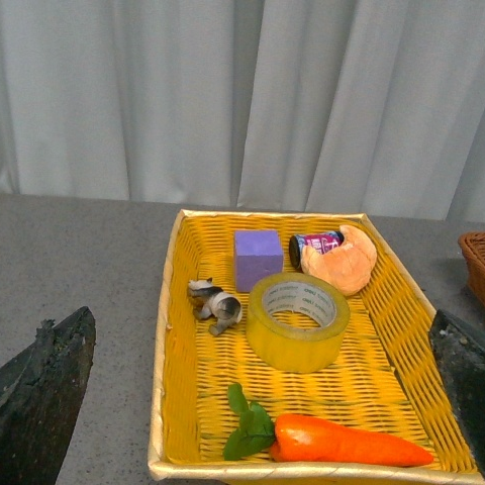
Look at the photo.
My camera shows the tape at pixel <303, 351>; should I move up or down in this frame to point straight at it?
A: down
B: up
A
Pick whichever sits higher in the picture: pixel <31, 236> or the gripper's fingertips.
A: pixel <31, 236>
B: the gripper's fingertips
A
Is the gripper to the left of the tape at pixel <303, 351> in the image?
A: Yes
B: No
A
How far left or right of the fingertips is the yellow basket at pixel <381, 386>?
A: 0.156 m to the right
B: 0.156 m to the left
A
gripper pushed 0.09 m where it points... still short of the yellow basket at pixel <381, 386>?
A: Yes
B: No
A
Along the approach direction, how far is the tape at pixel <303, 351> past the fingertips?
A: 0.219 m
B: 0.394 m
A
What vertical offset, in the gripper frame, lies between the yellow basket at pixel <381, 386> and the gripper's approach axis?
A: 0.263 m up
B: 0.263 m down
B
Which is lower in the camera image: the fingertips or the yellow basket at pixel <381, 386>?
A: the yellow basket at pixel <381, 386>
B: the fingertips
A
